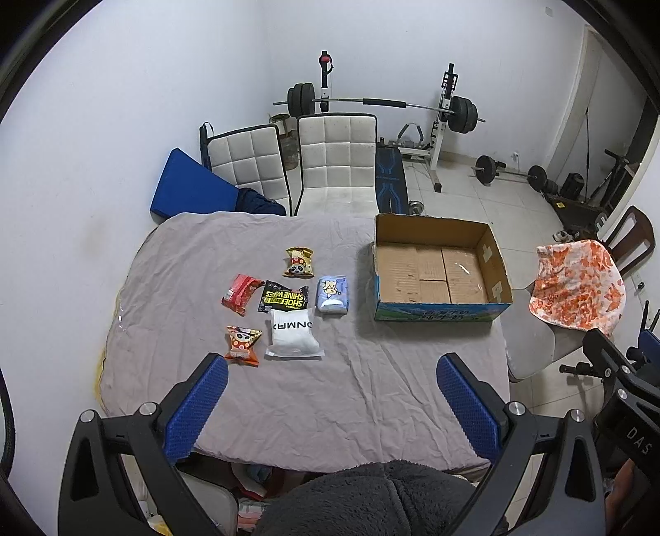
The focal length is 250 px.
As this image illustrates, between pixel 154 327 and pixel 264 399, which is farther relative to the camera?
pixel 154 327

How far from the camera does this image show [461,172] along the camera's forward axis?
2140mm

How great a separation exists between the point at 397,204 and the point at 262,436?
161.6 centimetres

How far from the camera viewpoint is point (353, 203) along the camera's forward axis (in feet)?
4.16

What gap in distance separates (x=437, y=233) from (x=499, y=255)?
0.19 meters

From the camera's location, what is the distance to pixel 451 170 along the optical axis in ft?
7.07

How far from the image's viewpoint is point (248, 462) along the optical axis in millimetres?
428

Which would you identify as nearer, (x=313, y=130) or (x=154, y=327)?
(x=154, y=327)

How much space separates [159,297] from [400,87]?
2.25m

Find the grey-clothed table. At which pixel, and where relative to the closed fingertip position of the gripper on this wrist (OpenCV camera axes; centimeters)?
(289, 392), offset (-9.3, 21.2, 37.9)

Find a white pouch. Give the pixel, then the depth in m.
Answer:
[293,333], 0.533 m

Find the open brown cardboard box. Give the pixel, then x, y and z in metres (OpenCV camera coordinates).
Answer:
(437, 272), at (0.291, -0.018, 0.659)

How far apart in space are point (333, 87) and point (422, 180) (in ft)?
3.76

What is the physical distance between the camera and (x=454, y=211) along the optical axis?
183.0cm

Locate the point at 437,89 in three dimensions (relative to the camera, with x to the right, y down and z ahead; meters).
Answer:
(0.909, -1.637, 1.597)

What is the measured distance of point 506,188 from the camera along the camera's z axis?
2.04 m

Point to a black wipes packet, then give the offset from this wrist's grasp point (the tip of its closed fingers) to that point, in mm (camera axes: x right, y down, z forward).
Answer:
(285,297), offset (-116, 11, 492)

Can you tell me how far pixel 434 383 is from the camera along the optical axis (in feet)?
1.66

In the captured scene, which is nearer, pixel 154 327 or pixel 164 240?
pixel 154 327

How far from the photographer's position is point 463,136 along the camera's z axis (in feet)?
6.48

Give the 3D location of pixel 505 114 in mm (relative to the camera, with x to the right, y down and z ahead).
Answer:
(1667, -1581, 1620)
